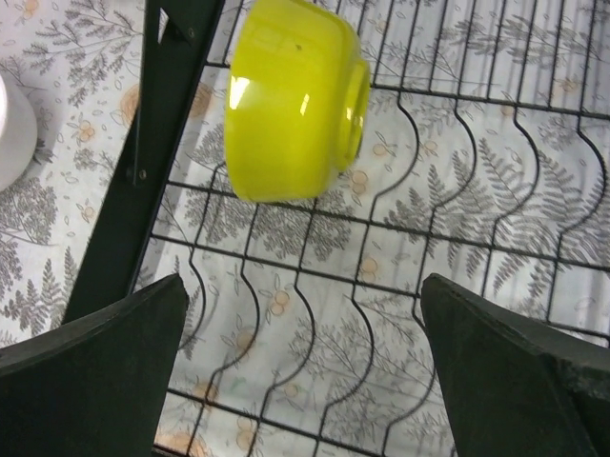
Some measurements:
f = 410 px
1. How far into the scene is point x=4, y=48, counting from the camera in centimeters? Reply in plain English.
The distance from the camera to point x=4, y=48 is 35.6 centimetres.
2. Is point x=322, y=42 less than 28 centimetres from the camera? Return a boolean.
true
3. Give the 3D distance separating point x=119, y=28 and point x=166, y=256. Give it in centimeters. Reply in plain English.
The Euclidean distance from point x=119, y=28 to point x=166, y=256 measures 20.0 centimetres.
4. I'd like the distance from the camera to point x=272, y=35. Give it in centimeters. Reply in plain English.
From where the picture was taken, point x=272, y=35 is about 17.8 centimetres away.
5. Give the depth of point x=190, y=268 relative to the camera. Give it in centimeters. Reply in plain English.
The estimated depth of point x=190, y=268 from the camera is 28.7 centimetres.
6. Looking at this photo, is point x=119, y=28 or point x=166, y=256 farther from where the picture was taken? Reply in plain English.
Looking at point x=119, y=28 and point x=166, y=256, the one further back is point x=119, y=28.
